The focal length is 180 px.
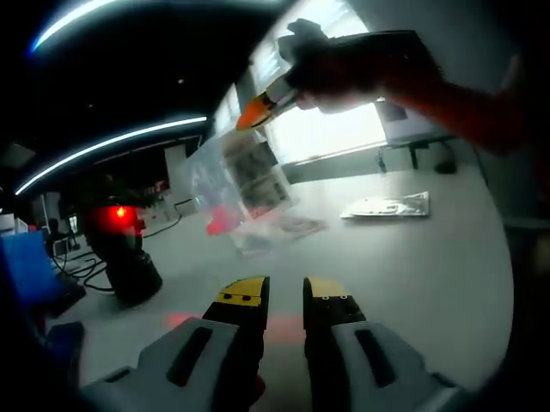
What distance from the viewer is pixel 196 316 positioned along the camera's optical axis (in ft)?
0.475

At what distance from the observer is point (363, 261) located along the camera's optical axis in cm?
18.2

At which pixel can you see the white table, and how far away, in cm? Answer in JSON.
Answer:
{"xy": [412, 265], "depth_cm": 13.6}

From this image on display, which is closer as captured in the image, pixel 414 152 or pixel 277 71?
pixel 414 152

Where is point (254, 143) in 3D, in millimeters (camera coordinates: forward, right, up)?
(239, -37, 87)

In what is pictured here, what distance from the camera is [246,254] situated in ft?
1.001

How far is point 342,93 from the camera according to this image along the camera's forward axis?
0.625 ft

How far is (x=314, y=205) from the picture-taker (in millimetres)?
527

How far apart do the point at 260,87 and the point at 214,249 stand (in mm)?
2438

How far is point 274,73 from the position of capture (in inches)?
70.18

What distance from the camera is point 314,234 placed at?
31.1cm

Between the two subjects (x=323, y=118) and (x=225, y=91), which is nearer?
(x=323, y=118)

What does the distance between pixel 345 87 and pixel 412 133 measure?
31.15 inches

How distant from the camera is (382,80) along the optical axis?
0.164 m

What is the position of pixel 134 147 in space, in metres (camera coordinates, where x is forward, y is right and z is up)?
(2.767, -3.118, 1.262)

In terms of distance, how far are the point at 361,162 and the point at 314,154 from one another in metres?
0.547

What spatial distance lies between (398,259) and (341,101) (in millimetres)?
205

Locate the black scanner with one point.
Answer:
(127, 257)
